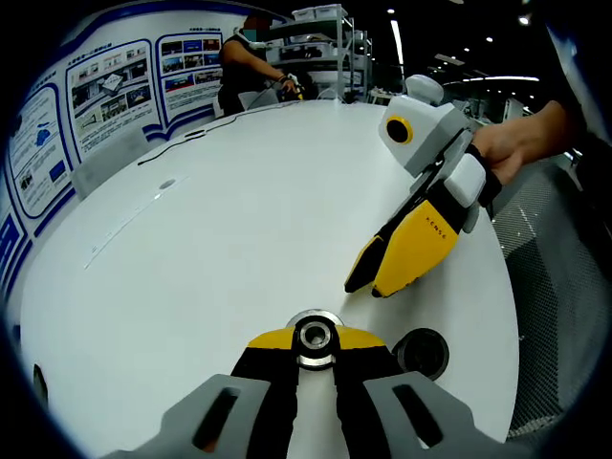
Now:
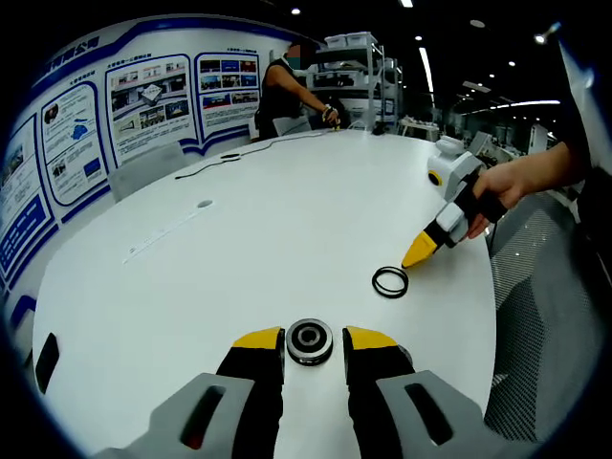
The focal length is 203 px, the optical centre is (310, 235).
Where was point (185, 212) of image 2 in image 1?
[148, 196]
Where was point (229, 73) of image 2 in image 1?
[191, 53]
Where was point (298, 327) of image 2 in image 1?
[300, 322]
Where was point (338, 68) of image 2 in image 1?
[305, 41]
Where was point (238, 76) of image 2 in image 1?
[201, 55]
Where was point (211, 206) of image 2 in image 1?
[175, 185]
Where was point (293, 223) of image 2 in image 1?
[268, 192]
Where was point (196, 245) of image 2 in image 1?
[159, 231]
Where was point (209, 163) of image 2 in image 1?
[173, 144]
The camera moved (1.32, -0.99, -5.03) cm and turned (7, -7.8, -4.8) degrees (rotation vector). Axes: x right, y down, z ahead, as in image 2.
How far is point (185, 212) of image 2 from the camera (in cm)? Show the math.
Match in image 1: (148, 196)
Lens distortion: too large to triangulate
Depth by eye ≈ 41.9 cm
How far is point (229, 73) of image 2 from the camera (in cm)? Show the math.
Match in image 1: (191, 53)
Lens distortion: too large to triangulate
Depth by eye ≈ 169.2 cm
